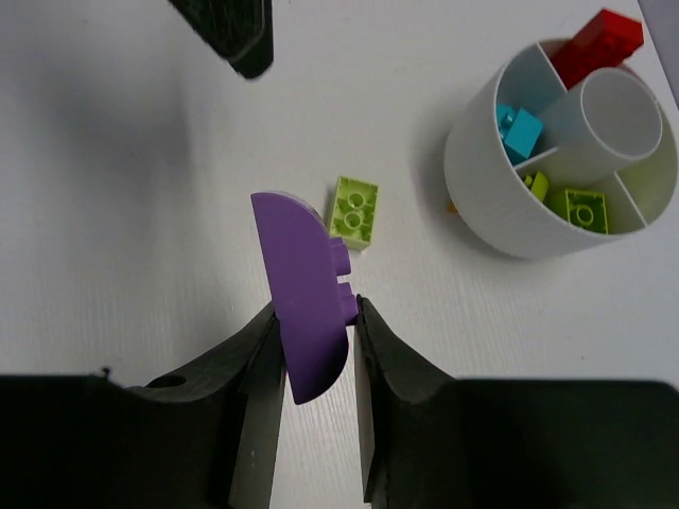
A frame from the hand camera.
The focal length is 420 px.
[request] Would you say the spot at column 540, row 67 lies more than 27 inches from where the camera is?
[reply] no
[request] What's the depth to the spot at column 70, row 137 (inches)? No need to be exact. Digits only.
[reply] 11
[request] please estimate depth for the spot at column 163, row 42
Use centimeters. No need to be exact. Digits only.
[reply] 32
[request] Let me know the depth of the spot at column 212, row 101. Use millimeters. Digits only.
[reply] 320
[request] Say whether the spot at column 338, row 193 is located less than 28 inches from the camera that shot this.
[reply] yes
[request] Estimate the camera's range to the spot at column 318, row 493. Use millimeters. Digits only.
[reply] 276
